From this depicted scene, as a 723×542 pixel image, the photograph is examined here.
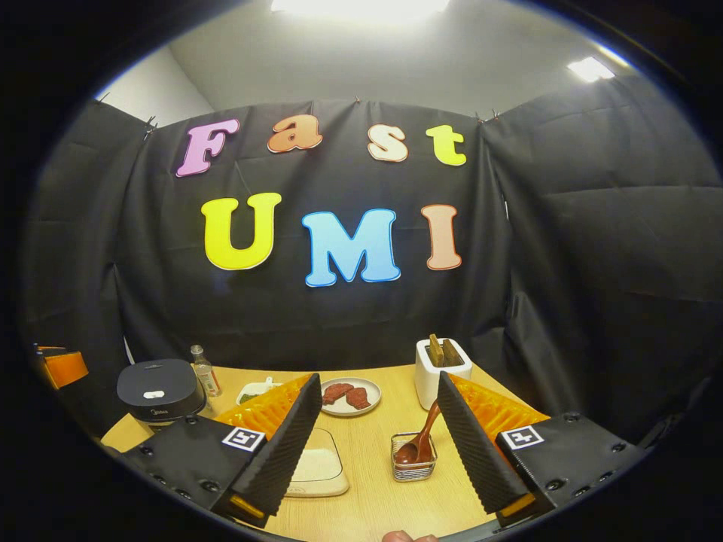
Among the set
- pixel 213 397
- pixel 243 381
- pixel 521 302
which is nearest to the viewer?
pixel 213 397

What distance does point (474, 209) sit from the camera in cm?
102.1

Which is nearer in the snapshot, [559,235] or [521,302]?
[559,235]

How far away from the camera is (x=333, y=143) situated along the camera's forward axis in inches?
34.95

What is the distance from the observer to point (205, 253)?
78.3 cm

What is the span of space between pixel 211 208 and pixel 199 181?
0.165m

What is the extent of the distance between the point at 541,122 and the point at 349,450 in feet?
5.182

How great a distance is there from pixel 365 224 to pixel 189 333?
87.8 cm

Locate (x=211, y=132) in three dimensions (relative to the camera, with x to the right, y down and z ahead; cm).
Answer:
(-71.6, -73.3, 76.9)

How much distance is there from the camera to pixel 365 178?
0.917 meters

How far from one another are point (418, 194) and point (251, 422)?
103.9 centimetres

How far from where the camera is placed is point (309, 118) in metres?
0.865

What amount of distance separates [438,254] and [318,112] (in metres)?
0.931

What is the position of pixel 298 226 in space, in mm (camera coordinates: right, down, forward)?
(-235, -185, 860)

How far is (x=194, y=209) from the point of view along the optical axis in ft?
2.519

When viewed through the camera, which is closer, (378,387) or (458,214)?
(378,387)

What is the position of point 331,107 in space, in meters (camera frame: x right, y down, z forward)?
(-0.160, -0.883, 0.887)

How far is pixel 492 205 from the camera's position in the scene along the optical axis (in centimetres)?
100.2

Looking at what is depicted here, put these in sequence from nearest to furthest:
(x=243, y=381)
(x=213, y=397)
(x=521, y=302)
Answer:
(x=213, y=397) → (x=243, y=381) → (x=521, y=302)

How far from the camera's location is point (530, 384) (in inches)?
26.69

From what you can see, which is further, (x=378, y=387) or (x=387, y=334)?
(x=387, y=334)

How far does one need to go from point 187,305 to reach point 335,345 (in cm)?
63.1

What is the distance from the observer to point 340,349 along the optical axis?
886 mm
